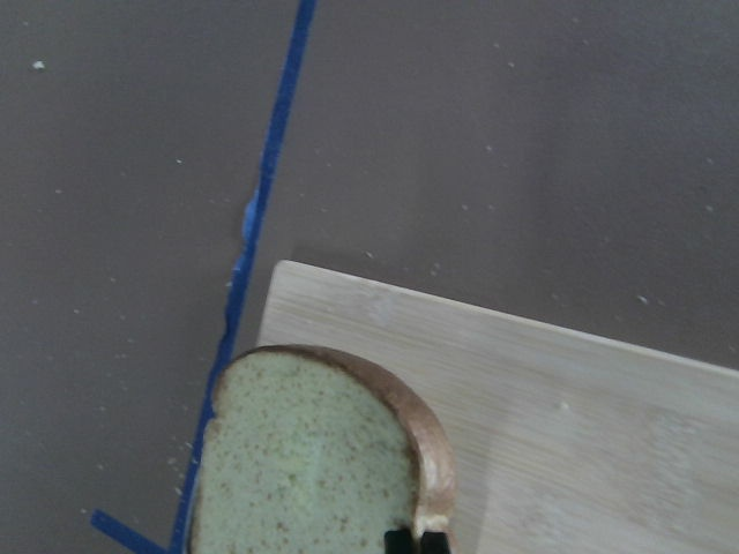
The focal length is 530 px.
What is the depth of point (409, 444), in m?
0.15
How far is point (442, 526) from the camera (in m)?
0.15
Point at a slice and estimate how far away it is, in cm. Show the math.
Position in the image: (306, 473)
Endpoints: (203, 448), (452, 448)
Size in pixels = 452 - 203 = 249 px
Actual size ≈ 8.5 cm
Distance from the camera = focal length * actual size / size in pixels = 530 * 8.5 / 249 = 18.1 cm
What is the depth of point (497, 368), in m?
0.20
